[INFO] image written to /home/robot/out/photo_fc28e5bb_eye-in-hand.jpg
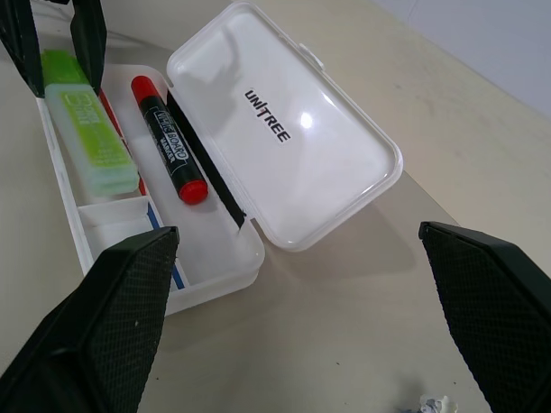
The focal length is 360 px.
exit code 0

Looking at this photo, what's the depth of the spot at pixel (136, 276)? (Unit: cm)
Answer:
7.2 cm
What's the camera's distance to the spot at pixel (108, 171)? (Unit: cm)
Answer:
17.5 cm
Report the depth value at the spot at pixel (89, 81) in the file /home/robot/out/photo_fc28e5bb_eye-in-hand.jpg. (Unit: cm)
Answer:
21.0 cm
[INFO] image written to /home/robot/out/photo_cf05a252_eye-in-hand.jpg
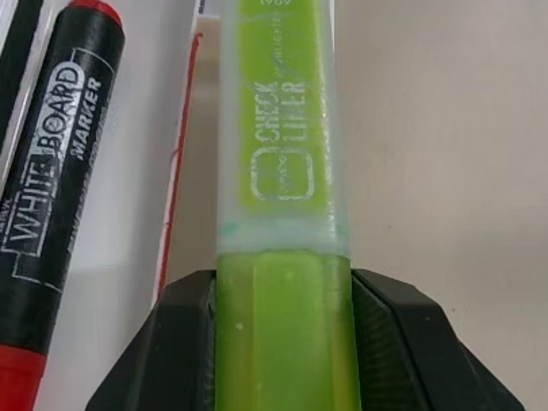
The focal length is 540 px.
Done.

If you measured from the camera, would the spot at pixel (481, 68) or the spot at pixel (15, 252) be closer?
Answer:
The spot at pixel (15, 252)
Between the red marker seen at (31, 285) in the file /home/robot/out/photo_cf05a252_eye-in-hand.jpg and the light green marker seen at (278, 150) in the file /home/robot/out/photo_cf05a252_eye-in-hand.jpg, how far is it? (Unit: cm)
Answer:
6.4 cm
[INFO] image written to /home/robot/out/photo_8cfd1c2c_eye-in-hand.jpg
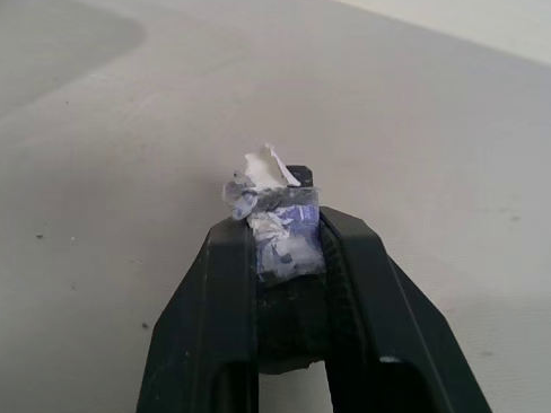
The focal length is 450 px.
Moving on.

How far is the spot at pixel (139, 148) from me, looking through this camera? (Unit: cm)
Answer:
15.0 cm
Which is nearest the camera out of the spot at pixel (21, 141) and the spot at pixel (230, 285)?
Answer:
The spot at pixel (230, 285)
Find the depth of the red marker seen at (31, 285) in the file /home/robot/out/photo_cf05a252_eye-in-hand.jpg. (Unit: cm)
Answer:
11.6 cm
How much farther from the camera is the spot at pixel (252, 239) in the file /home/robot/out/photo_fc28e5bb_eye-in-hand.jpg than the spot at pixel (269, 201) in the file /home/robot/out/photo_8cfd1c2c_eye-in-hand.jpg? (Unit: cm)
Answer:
12.7 cm
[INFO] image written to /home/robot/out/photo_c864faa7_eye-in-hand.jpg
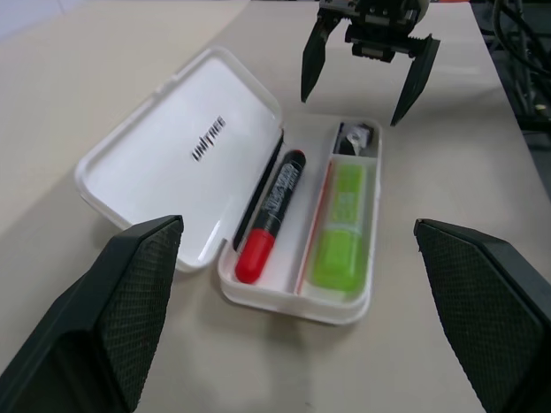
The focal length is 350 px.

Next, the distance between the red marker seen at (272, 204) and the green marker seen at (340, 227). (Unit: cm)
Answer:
5.2 cm
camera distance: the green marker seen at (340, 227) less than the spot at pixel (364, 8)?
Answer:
Yes
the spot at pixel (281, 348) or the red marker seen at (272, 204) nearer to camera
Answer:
The spot at pixel (281, 348)
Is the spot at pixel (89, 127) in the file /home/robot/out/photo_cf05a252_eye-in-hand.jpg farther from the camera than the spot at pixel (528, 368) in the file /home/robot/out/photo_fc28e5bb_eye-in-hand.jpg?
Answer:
Yes
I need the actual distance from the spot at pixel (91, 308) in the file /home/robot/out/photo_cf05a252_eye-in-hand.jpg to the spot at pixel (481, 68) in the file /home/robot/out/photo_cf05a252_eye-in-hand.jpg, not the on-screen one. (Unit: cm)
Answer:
15.8 cm
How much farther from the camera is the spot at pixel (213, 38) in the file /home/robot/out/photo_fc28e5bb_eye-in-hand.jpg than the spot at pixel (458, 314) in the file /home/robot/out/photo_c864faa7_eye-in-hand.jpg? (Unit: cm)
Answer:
18.6 cm
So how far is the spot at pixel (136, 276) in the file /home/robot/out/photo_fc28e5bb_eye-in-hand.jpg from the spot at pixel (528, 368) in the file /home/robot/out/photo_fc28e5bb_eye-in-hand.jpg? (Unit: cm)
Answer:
7.5 cm
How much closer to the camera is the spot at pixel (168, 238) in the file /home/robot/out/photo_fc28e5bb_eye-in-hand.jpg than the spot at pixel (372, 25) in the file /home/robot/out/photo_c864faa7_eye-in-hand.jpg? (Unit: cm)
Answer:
18.6 cm
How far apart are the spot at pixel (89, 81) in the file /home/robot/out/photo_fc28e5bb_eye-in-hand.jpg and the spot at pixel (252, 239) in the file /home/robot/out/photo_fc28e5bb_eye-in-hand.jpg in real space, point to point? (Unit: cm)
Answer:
13.5 cm
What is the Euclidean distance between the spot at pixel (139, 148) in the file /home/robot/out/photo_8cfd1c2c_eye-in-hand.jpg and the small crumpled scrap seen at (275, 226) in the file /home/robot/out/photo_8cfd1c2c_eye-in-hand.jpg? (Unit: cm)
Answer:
8.4 cm
